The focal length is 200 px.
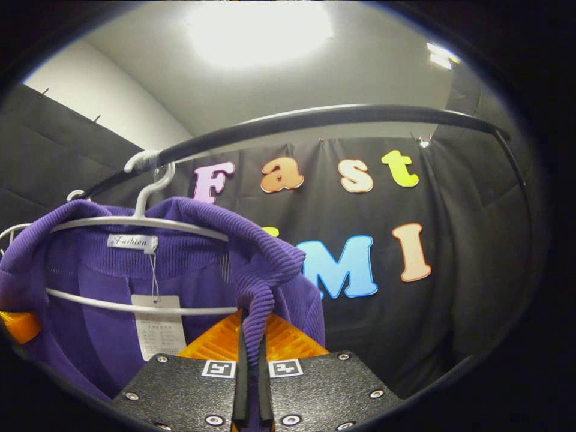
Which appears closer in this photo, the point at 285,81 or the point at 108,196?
the point at 108,196

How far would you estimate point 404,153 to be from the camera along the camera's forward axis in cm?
99.5

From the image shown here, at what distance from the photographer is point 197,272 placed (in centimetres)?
15.9

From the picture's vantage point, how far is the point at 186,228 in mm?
154

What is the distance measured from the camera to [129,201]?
0.860m

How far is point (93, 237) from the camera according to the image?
0.110 m

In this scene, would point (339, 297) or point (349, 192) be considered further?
point (349, 192)

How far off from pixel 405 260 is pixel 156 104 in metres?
2.587

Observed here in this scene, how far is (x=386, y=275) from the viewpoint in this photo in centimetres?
75.0

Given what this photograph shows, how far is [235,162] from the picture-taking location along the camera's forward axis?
1.079 metres

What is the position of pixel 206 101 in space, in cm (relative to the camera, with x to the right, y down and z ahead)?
(-85.0, -150.2, 169.3)

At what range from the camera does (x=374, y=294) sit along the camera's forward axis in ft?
2.379

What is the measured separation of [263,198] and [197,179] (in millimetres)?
450

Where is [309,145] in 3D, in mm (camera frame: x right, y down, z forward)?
(145, -472, 1081)

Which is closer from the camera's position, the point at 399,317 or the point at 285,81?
the point at 399,317

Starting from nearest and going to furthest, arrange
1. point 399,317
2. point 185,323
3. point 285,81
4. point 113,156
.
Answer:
point 185,323
point 399,317
point 113,156
point 285,81

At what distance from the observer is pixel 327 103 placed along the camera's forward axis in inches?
78.69

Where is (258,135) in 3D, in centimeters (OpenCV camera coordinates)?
(-2.1, -7.3, 14.1)

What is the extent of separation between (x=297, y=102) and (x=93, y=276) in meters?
2.497

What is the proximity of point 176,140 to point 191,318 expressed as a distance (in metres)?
2.390

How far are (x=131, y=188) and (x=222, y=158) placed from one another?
628 millimetres

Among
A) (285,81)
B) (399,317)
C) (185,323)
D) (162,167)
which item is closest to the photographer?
(185,323)

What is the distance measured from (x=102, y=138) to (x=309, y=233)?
138.1 cm
